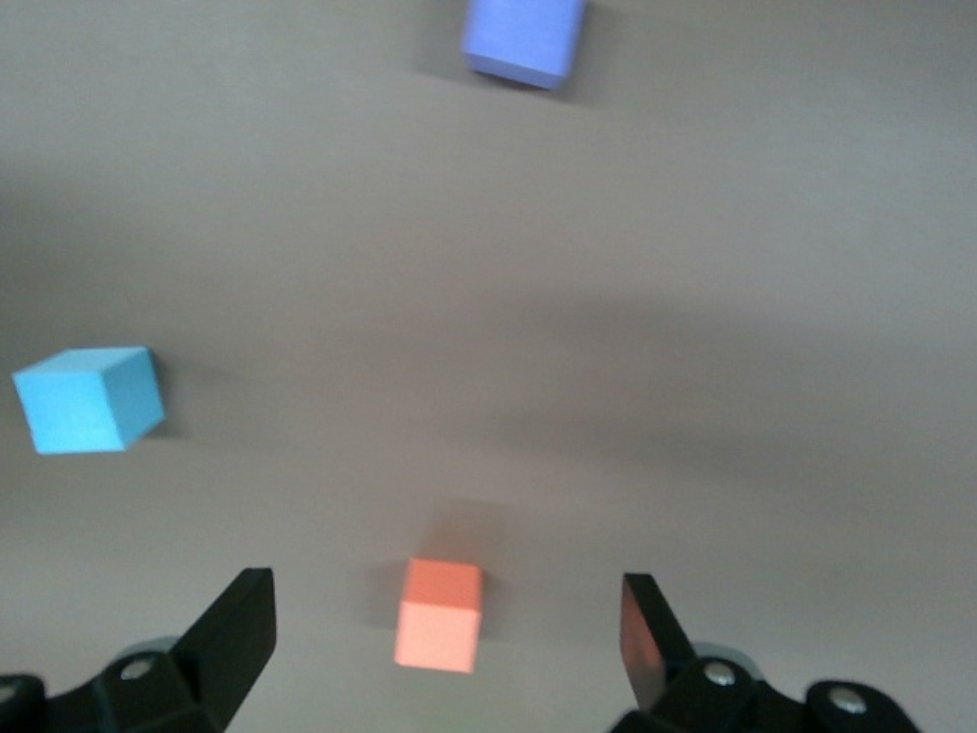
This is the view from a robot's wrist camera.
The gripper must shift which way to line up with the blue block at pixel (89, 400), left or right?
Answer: left
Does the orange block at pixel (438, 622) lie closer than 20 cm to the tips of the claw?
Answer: nope
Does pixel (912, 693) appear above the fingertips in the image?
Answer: nope
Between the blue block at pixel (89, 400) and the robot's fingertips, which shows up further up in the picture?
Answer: the blue block at pixel (89, 400)
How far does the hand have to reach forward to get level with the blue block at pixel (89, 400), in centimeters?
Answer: approx. 25.1 cm
